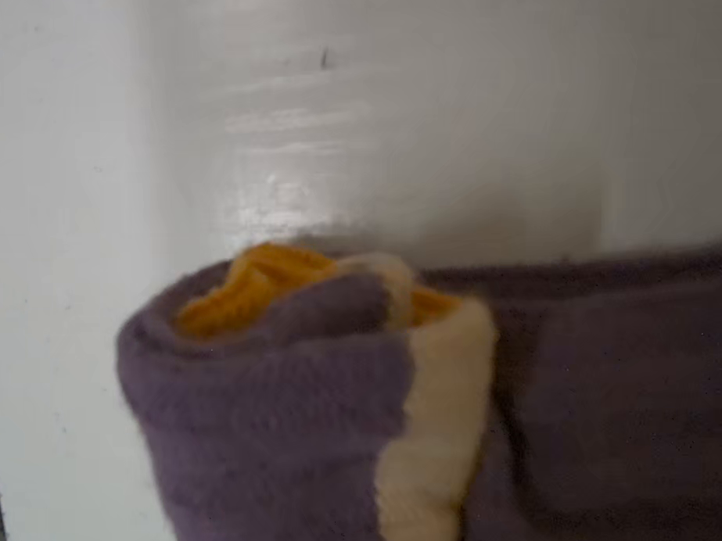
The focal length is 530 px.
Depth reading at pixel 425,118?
8.4 centimetres

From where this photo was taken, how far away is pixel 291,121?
8.9 centimetres

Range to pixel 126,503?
11.0 centimetres

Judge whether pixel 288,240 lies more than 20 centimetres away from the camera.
no

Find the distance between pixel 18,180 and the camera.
10.5 centimetres

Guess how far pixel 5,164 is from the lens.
10.5 centimetres

